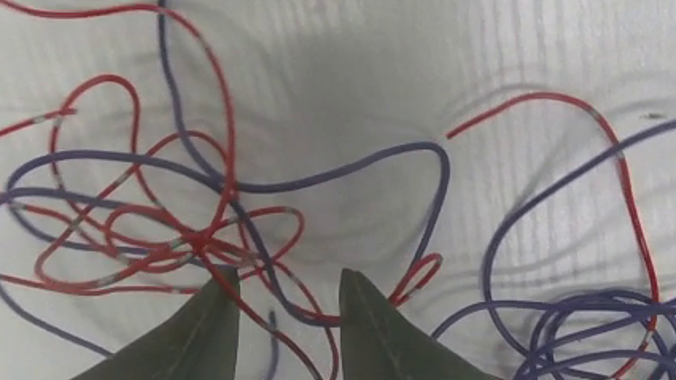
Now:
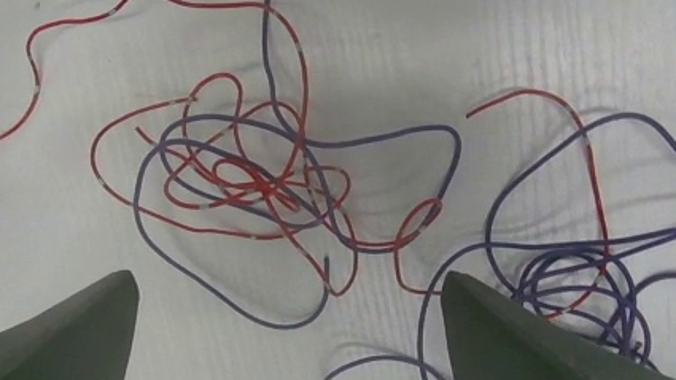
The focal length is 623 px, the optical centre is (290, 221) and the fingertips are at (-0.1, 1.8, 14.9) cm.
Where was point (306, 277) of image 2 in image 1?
[255, 338]
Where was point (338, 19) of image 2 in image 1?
out of view
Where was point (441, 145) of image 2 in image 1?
[423, 169]
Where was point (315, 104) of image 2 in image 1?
[244, 128]
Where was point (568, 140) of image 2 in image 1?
[598, 159]
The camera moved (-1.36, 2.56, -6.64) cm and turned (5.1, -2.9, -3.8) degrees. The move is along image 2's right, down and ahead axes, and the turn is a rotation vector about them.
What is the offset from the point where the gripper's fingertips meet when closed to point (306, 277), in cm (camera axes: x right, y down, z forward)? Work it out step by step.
Match in image 1: (255, 338)
Lens distortion: small
Corrected for the turn = (255, 338) rotated by (-5.1, 2.9, 3.8) degrees = (276, 395)
Shift in y = 395 − 277 = 118 px
Pixels from centre = 395 − 221 = 174 px
Depth = (focal length × move down − pixels from centre × move ahead) / shift = (623 × 2.56 − 174 × (-6.64)) / 118 = (1594.88 − (-1155.36)) / 118 = 2750.24 / 118 = 23.3 cm
Right of the camera = (x − centre x) × depth / focal length = (306 − 290) × 23.3 / 623 = 0.6 cm
Down from the camera = (y − centre y) × depth / focal length = (277 − 221) × 23.3 / 623 = 2.1 cm
From the fingertips = (right, down, depth) − fingertips = (0.6, 2.1, 23.3) − (-0.1, 1.8, 14.9) = (0.7, 0.3, 8.4) cm
Between the fingers? no
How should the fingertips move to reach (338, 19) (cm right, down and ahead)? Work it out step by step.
Match in image 1: out of view, so can't triangulate
Estimated depth ≈ 21.6 cm
Right of the camera = (x − centre x) × depth / focal length = (338 − 290) × 21.6 / 623 = 1.7 cm
Down from the camera = (y − centre y) × depth / focal length = (19 − 221) × 21.6 / 623 = -7.0 cm
From the fingertips = (right, down, depth) − fingertips = (1.7, -7.0, 21.6) − (-0.1, 1.8, 14.9) = (1.8, -8.8, 6.7) cm
Between the fingers? no
